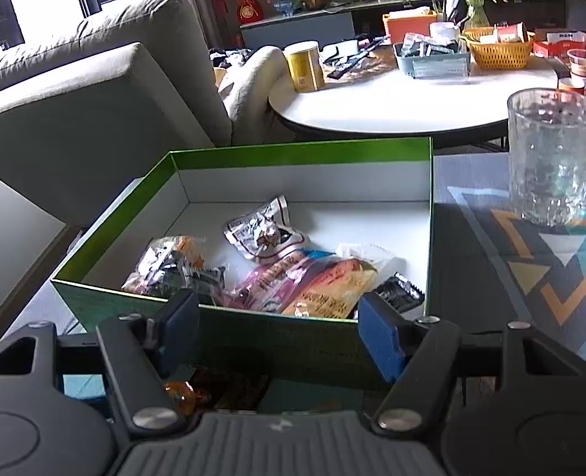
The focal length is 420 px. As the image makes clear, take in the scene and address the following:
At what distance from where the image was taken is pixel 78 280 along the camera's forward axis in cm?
31.7

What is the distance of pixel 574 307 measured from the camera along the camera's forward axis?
0.817 ft

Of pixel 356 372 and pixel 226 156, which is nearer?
pixel 356 372

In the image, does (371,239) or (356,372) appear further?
(371,239)

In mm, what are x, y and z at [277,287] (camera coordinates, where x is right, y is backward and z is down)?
(-12, -314, 37)

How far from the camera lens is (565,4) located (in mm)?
1780

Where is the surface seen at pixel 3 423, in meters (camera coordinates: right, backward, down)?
(-0.044, -0.049, 0.030)

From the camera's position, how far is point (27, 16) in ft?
4.203

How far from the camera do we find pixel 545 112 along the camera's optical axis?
303 mm

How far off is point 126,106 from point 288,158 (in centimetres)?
35.3

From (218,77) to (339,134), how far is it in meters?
0.614

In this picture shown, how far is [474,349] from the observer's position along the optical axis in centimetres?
8.4

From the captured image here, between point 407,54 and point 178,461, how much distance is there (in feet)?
3.305

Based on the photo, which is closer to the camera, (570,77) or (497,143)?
(497,143)

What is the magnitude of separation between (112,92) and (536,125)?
570mm

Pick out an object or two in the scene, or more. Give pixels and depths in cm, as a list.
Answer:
- patterned worktop (554, 275): 27.7 cm

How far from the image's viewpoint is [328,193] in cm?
40.9

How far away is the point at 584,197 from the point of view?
0.298 meters
